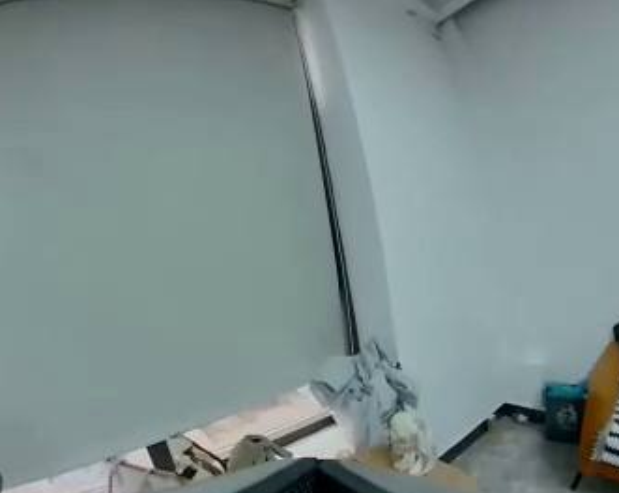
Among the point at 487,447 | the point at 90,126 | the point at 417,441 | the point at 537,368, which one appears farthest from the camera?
the point at 537,368

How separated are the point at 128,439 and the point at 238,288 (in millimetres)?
649

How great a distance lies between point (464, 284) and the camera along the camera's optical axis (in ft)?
4.334

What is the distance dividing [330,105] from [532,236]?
129.2 cm

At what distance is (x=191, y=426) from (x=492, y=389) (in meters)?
1.696

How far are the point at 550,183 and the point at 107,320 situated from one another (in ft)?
6.900

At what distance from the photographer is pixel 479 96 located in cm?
160.5

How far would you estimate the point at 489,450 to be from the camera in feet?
3.599

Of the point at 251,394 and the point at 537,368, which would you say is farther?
the point at 537,368

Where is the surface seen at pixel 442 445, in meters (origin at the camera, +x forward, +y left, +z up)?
(1.085, -0.674, -0.961)

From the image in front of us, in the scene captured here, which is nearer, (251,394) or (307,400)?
(251,394)

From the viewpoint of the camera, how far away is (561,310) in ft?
4.034

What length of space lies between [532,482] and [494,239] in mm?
1361

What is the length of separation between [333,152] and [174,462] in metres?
1.379

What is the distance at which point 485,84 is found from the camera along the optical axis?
5.152ft

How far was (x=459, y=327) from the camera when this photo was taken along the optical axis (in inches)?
49.14

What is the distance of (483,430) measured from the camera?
1275mm

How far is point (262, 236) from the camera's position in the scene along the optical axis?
1102 mm

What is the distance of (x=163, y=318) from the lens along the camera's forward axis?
2.783 feet

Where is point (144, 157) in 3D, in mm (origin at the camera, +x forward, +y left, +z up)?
(916, 555, 324)

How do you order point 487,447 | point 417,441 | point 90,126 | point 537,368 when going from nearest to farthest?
point 417,441, point 90,126, point 487,447, point 537,368

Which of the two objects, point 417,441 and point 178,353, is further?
point 178,353

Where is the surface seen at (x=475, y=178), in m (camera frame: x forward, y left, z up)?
(1.577, -0.978, 0.446)
